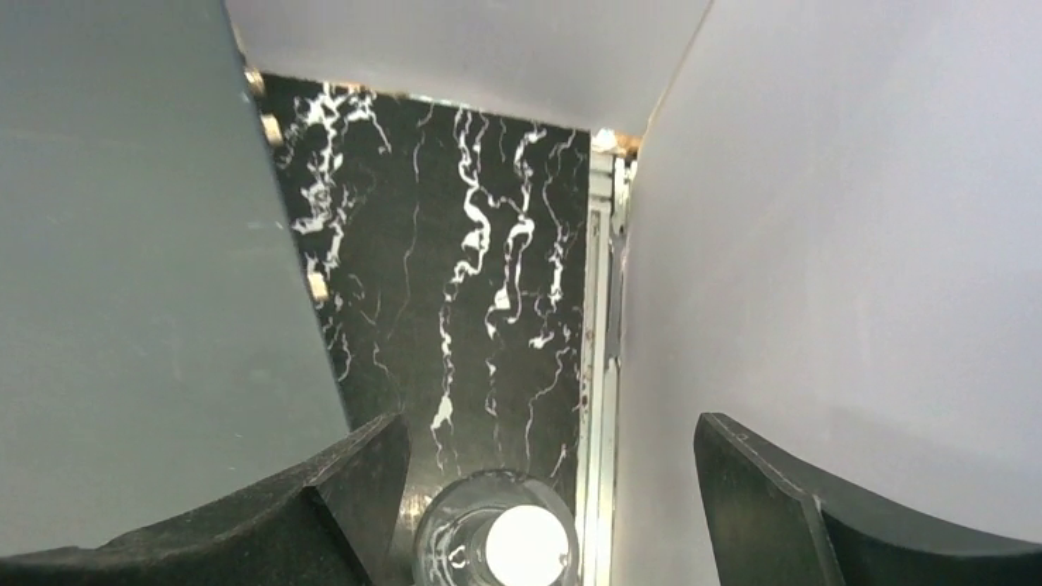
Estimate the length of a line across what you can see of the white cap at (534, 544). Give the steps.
Real span: about 3.2 cm
Edge pixels: (489, 567), (565, 529)
Span in pixels = sqrt((565 - 489)^2 + (567 - 529)^2) = 85 px
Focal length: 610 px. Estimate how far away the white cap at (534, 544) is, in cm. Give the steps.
Depth = focal length * real span / span in pixels = 610 * 3.2 / 85 = 23.0 cm
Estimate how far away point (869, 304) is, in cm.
24.3
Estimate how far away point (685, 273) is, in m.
0.43
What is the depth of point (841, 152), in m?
0.28
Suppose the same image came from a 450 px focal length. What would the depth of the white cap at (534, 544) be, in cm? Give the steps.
Depth = focal length * real span / span in pixels = 450 * 3.2 / 85 = 16.9 cm
